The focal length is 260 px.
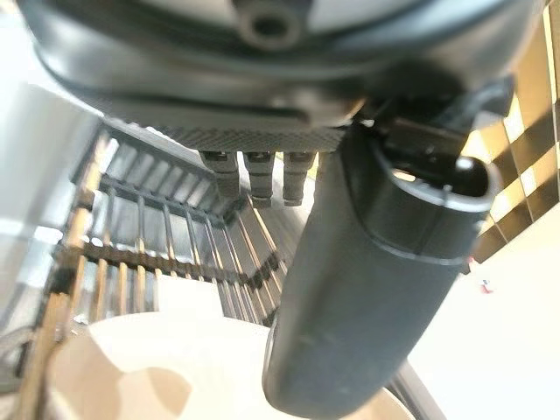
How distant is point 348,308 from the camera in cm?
6.0

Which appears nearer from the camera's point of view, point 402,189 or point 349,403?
point 402,189

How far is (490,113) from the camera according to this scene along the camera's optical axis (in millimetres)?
53

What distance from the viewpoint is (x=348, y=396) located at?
76mm

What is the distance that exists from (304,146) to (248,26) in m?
0.04

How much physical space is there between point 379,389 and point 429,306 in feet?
0.11

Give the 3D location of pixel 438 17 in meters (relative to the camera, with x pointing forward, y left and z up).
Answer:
(0.041, -0.023, 0.032)

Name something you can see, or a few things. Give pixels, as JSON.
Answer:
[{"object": "plate", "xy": [175, 367]}]

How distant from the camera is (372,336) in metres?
0.06

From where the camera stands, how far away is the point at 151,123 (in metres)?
0.06

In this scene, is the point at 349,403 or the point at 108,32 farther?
the point at 349,403

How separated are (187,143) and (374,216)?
0.187ft

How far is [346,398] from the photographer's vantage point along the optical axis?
76 millimetres

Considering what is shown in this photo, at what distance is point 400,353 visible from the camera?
0.07m

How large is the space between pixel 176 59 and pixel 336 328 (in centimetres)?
6.4

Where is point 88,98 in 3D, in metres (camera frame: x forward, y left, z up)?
(0.055, 0.042, 0.026)

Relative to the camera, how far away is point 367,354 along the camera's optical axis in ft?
0.22

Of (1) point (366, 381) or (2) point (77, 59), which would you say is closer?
(2) point (77, 59)
